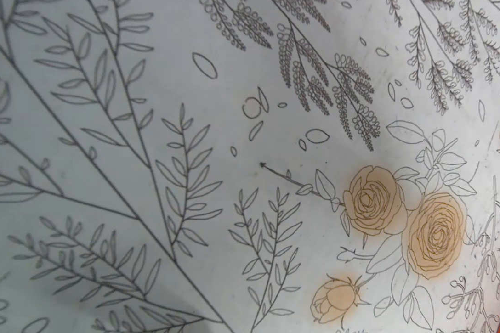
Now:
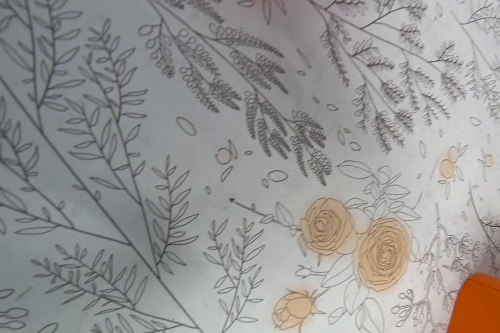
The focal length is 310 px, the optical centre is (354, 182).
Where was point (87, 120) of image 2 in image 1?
[74, 50]
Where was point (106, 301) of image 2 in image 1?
[110, 290]
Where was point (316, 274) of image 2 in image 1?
[360, 258]
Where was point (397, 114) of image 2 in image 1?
[455, 65]
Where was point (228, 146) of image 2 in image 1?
[258, 95]
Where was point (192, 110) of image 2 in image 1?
[212, 44]
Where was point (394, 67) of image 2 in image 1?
[454, 5]
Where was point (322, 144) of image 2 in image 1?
[370, 98]
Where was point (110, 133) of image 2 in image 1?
[106, 69]
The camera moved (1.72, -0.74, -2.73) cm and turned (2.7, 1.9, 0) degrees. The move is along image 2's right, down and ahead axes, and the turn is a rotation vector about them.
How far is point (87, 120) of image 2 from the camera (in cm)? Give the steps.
Same point in image 1: (74, 50)
Lens distortion: small, but non-square pixels can throw off triangulation
Depth ≈ 10.2 cm
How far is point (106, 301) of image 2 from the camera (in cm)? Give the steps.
Same point in image 1: (110, 290)
Lens distortion: small, but non-square pixels can throw off triangulation
Depth ≈ 10.9 cm
